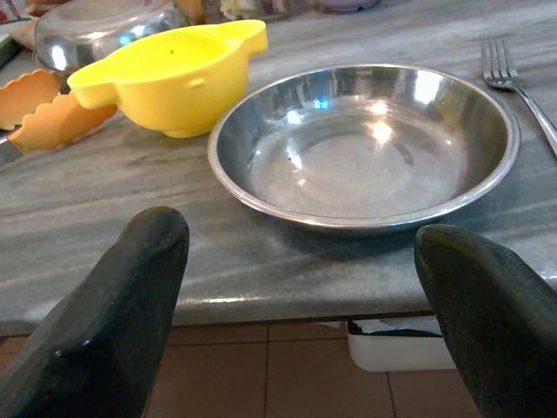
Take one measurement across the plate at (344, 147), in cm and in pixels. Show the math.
Real size ~ 16.0 cm
Edges: (208, 147), (518, 147)
Size in the image = 518 - 208 = 310 px
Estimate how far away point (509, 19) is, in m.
0.360
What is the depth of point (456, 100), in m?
0.218
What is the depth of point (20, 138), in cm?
26.3
